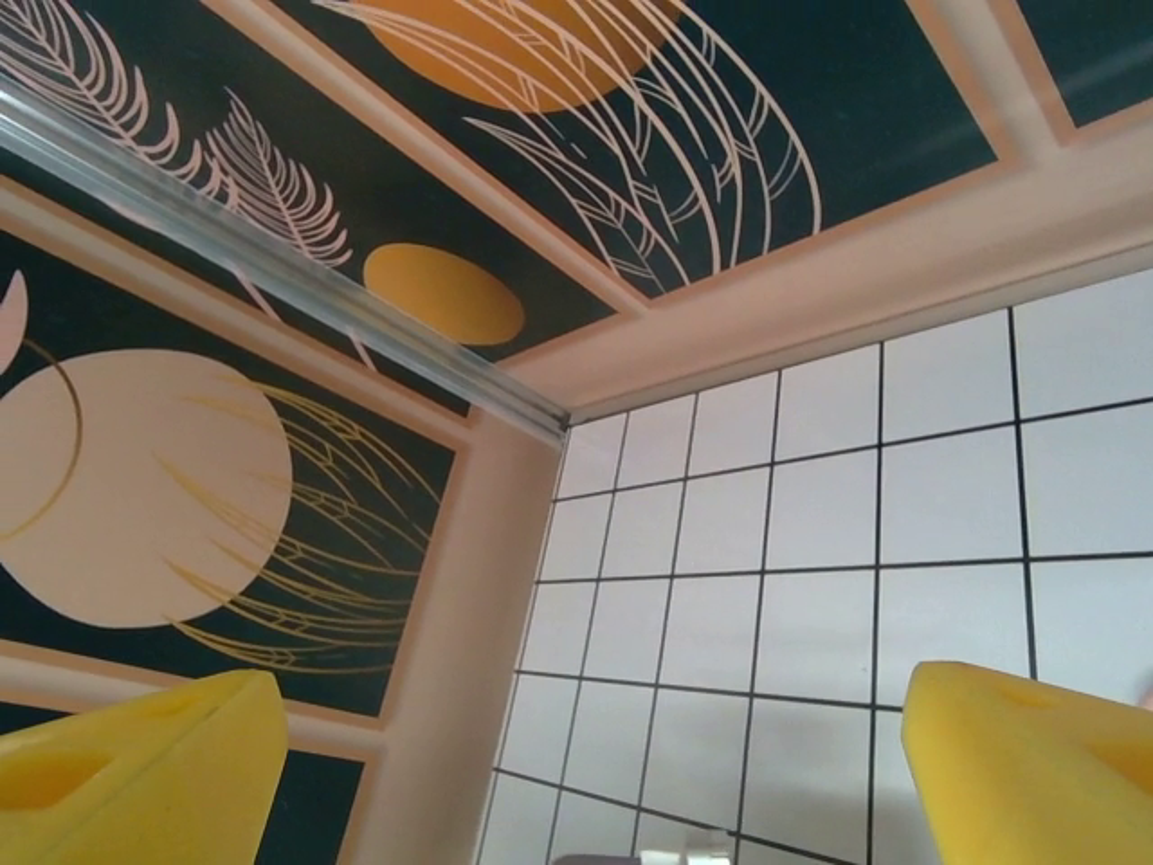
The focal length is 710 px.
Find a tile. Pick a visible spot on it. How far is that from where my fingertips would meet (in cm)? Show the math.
Where the fingertips would meet: pixel (591, 702), depth ≈ 9.3 cm
Tile: pixel (950, 494), depth ≈ 51.1 cm
Forward = object depth - fingertip depth = 51.1 - 9.3 = 41.8 cm
Right of the fingertips ≈ 26.8 cm
Down from the fingertips ≈ 0.5 cm
Total distance = sqrt(forward^2 + right^2 + down^2) = sqrt(41.8^2 + 26.8^2 + 0.5^2) = 49.7 cm
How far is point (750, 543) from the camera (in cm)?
62.4
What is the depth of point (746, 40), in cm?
42.6
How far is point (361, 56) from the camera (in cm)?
49.4
